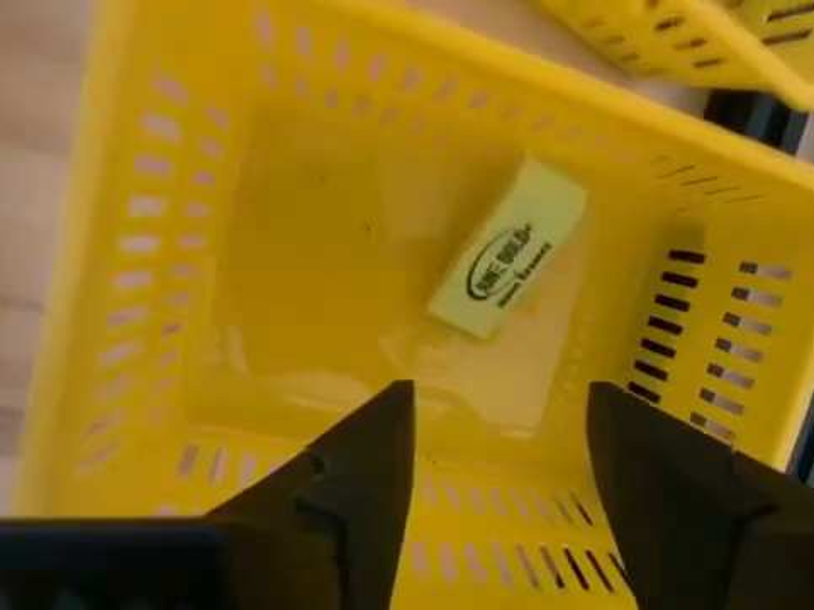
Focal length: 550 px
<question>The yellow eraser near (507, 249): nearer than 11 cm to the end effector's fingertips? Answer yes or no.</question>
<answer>yes</answer>
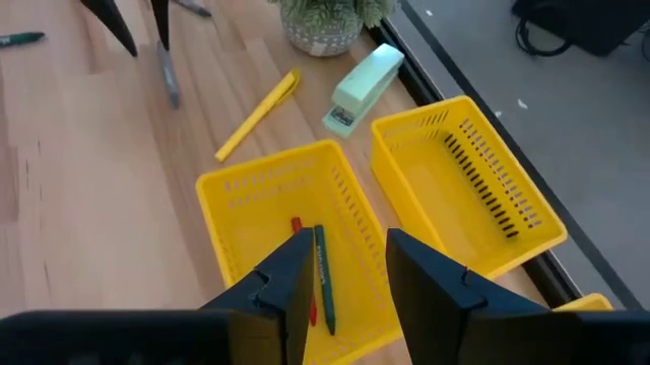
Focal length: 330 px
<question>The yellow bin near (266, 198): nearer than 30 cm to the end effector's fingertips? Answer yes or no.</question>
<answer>yes</answer>
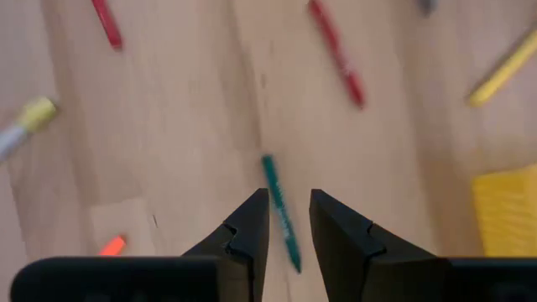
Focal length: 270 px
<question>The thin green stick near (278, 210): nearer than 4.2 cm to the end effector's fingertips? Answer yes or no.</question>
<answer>no</answer>
